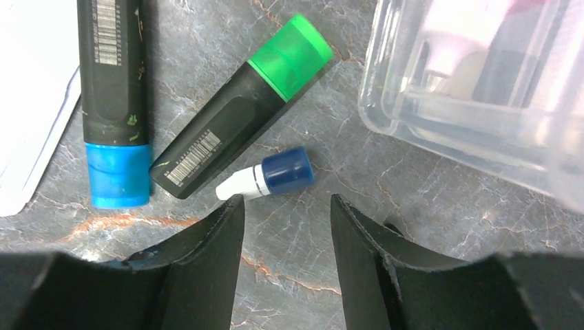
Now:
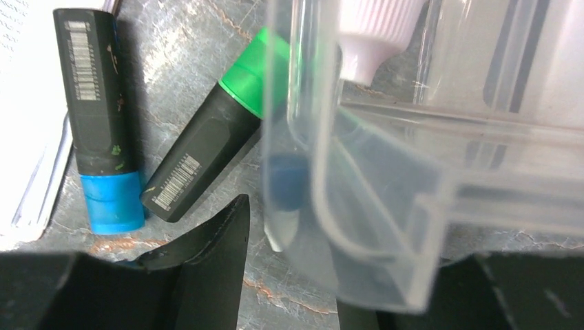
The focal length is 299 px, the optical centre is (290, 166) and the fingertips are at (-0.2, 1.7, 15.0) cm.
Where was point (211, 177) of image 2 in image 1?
[228, 155]
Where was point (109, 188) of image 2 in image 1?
[119, 160]
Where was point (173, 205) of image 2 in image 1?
[187, 181]
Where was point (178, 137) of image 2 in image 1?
[196, 112]
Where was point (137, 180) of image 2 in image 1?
[147, 153]
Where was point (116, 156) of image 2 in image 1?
[132, 126]
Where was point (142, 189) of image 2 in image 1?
[152, 163]
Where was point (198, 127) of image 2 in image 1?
[223, 104]
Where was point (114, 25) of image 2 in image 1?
out of view
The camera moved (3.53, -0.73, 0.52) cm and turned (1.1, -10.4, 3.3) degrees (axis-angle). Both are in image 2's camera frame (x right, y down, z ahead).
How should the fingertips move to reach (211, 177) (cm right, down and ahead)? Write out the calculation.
Same point in image 1: (228, 155)
Lens distortion: small
Without the rotation = (228, 155) rotated by (-1.1, 10.4, -3.3) degrees = (283, 163)
Shift in x = 283 - 211 = 72 px
Pixels from centre = 283 - 290 = -7 px
Depth = (focal length × move right - pixels from centre × move ahead) / shift = (299 × 3.53 - (-7) × 0.52) / 72 = (1055.47 - (-3.64)) / 72 = 1059.11 / 72 = 14.7 cm
Right of the camera = (x - centre x) × depth / focal length = (211 - 290) × 14.7 / 299 = -3.9 cm
Down from the camera = (y - centre y) × depth / focal length = (177 - 166) × 14.7 / 299 = 0.5 cm
From the fingertips = (right, down, depth) - fingertips = (-3.9, 0.5, 14.7) - (-0.2, 1.7, 15.0) = (-3.7, -1.2, -0.3) cm
Between the fingers? maybe
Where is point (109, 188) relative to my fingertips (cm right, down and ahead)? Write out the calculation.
Same point in image 1: (119, 160)
Lens distortion: small
Without the rotation = (119, 160) rotated by (-1.1, 10.4, -3.3) degrees = (185, 174)
Shift in x = 185 - 109 = 76 px
Pixels from centre = 185 - 290 = -105 px
Depth = (focal length × move right - pixels from centre × move ahead) / shift = (299 × 3.53 - (-105) × 0.52) / 76 = (1055.47 - (-54.6)) / 76 = 1110.07 / 76 = 14.6 cm
Right of the camera = (x - centre x) × depth / focal length = (109 - 290) × 14.6 / 299 = -8.8 cm
Down from the camera = (y - centre y) × depth / focal length = (188 - 166) × 14.6 / 299 = 1.1 cm
From the fingertips = (right, down, depth) - fingertips = (-8.8, 1.1, 14.6) - (-0.2, 1.7, 15.0) = (-8.6, -0.6, -0.4) cm
Between the fingers? no
